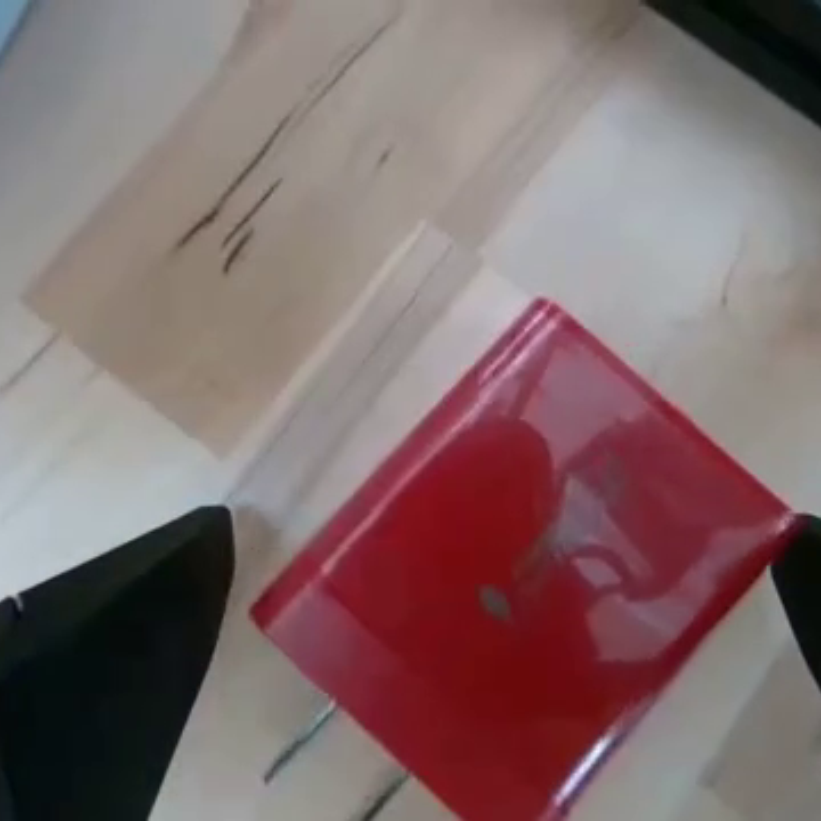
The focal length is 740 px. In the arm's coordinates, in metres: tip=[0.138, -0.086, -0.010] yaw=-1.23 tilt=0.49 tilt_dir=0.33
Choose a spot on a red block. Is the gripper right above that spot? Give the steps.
Red block: pixel (523, 559)
Spot straight below the gripper: (509, 539)
Offset right in the picture ≈ 0.000 m
Offset up in the picture ≈ -0.002 m
Picture right, in the arm's axes = (cos(yaw), sin(yaw)) = (cos(-1.23), sin(-1.23)) = (0.334, -0.942)
Picture up, in the arm's axes = (-sin(yaw), cos(yaw)) = (0.942, 0.334)
Move = offset right × picture right + offset up × picture up = 0.000 × (0.334, -0.942) + (-0.002) × (0.942, 0.334) = (-0.002, -0.001) m
Goal = tip + move = (0.138, -0.086) + (-0.002, -0.001) = (0.136, -0.087) m
Length of the move = √((-0.002)² + (-0.001)²) = 0.002 m
Lined up (within 0.02 m)? 0.002 < 0.02, so yes
